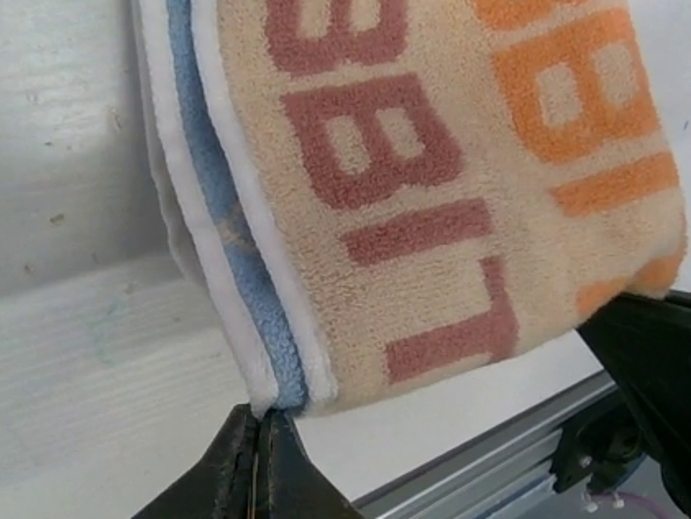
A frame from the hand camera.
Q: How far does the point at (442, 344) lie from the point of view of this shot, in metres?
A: 0.153 m
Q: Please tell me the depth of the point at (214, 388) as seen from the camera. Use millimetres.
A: 223 mm
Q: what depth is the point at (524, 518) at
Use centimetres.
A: 45.5 cm
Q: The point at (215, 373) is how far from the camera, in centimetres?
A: 22.0 cm
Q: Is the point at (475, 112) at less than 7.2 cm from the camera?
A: no
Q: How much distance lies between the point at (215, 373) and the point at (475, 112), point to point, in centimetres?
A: 12.0 cm
